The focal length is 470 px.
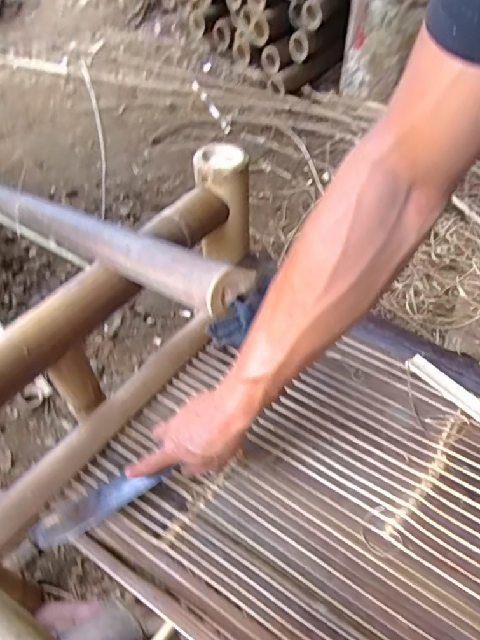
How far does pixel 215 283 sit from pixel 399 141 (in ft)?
0.632

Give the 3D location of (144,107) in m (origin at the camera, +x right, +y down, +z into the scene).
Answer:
(-0.316, -0.657, 1.896)

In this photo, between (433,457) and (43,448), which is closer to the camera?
(433,457)

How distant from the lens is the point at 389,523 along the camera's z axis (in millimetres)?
504

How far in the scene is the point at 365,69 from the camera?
5.911 feet

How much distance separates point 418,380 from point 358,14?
56.05 inches

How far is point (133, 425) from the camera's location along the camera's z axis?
63.3cm

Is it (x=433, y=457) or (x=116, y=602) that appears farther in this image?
(x=116, y=602)

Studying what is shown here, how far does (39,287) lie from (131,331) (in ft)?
0.925

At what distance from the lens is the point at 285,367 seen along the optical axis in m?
0.397

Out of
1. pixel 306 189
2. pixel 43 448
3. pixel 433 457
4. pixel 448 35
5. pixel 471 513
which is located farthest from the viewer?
pixel 306 189

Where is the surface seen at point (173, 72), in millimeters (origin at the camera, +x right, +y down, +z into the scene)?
(-232, -830, 2071)

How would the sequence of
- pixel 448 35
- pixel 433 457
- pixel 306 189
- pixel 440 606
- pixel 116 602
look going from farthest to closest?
pixel 306 189
pixel 116 602
pixel 433 457
pixel 440 606
pixel 448 35

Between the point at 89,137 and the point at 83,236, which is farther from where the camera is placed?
the point at 89,137

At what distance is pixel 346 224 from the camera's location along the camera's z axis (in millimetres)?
342

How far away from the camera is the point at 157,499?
0.543 metres

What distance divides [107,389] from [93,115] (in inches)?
43.46

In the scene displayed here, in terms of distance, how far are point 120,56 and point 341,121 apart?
3.065 ft

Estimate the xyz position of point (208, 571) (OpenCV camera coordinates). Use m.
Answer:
(-0.037, 0.288, 0.484)

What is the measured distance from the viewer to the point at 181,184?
1.624m

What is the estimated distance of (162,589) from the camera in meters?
0.465

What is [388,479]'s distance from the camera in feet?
1.804

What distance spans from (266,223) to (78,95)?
87.7cm
